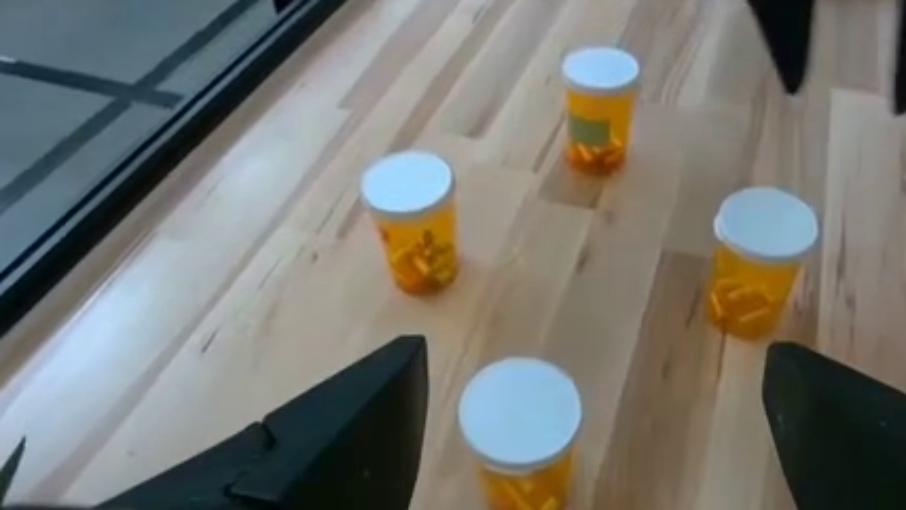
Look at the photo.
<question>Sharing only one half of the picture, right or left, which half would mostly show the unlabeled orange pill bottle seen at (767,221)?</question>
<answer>Right.</answer>
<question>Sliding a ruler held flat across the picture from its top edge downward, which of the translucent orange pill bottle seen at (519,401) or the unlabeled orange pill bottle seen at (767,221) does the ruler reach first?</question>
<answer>The unlabeled orange pill bottle.</answer>
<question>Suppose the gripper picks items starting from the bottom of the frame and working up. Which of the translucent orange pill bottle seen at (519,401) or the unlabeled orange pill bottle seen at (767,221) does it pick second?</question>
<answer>The unlabeled orange pill bottle.</answer>
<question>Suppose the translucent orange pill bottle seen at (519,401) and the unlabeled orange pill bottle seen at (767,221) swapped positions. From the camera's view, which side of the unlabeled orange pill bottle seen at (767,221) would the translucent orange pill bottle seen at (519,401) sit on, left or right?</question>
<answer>Right.</answer>
